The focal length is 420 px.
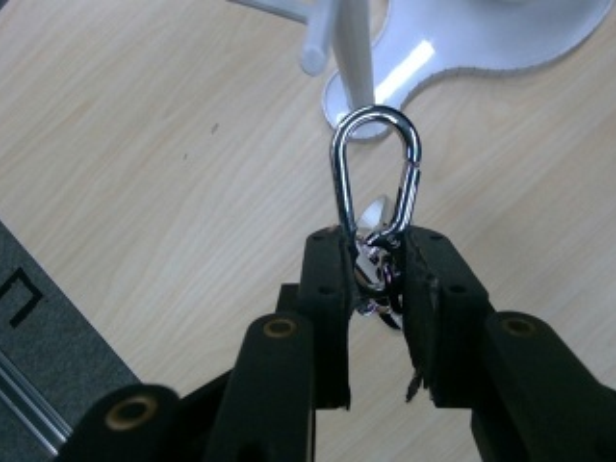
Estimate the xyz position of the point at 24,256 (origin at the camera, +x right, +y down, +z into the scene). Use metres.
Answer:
(-0.699, 0.064, 1.084)

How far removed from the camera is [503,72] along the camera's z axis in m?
0.296

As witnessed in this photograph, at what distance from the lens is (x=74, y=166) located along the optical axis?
361mm

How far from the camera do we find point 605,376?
0.296 metres

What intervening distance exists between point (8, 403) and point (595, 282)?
1331 millimetres

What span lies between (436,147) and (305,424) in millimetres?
291

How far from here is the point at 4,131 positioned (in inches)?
14.58

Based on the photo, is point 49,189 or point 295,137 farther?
point 49,189

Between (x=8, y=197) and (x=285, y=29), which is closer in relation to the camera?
(x=285, y=29)

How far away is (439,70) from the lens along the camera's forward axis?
0.979 feet

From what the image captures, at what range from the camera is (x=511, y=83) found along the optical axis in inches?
11.84

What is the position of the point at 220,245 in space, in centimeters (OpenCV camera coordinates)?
(-6.9, 1.2, 34.1)

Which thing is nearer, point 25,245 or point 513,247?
point 513,247

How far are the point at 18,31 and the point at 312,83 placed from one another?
25.2 cm

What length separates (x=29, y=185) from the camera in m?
0.369

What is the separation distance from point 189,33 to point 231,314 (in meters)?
0.228

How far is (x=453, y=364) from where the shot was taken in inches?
2.96

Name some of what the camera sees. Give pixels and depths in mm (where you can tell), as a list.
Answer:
- silver carabiner (376, 172): 319 mm
- white post (351, 49)
- key ring (374, 276)
